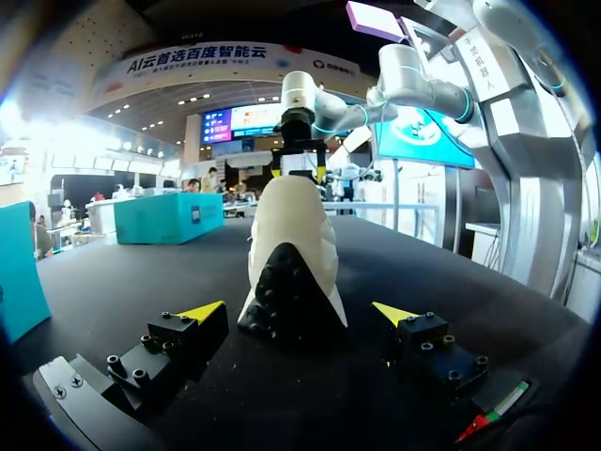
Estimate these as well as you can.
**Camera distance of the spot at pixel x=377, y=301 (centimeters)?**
19 centimeters

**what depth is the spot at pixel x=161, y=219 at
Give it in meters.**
0.46 meters

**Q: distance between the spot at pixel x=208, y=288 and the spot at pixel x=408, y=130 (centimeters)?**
178 centimeters

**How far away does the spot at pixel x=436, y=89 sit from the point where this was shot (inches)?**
13 inches

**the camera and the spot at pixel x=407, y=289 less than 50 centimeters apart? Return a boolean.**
true

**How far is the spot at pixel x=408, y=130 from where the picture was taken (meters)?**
1.34 meters

